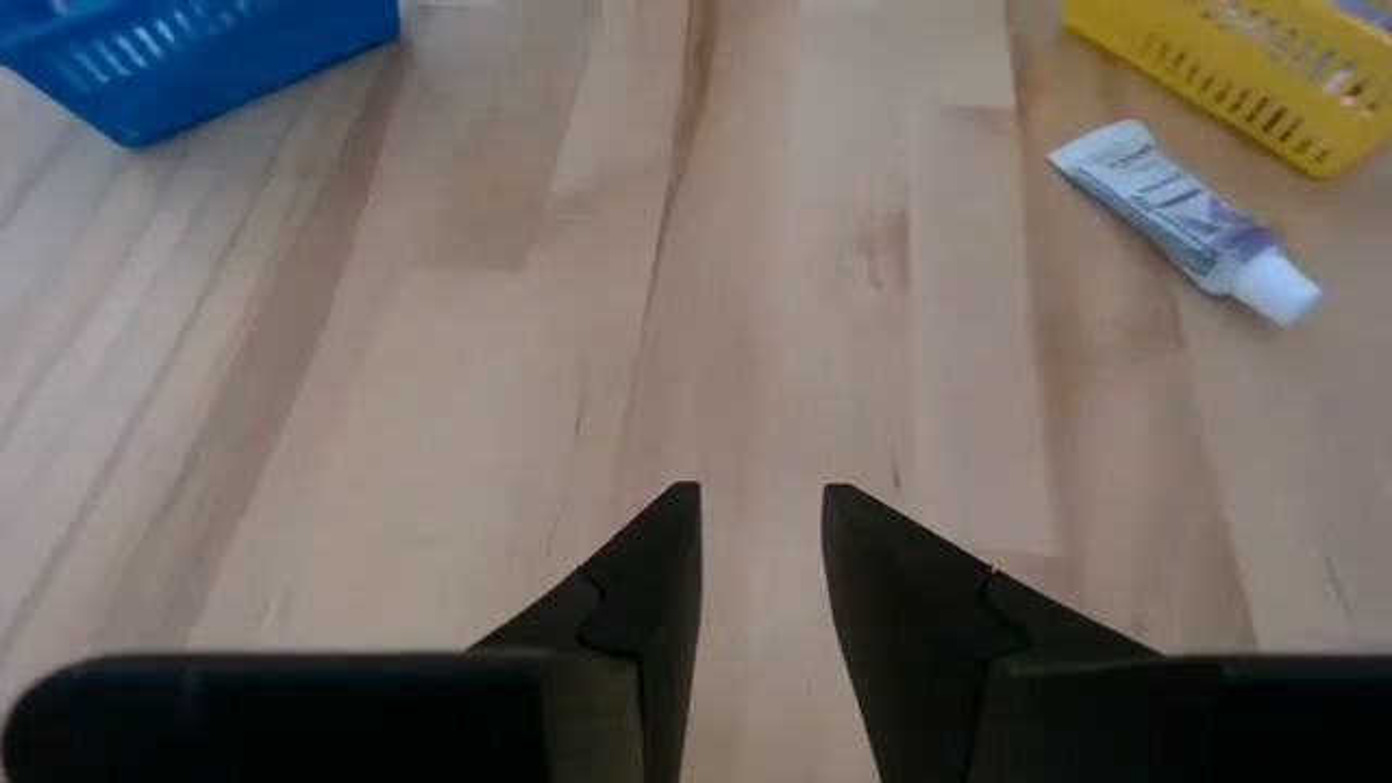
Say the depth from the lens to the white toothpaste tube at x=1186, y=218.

about 9.7 in

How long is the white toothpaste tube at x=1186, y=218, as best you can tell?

about 3.9 in

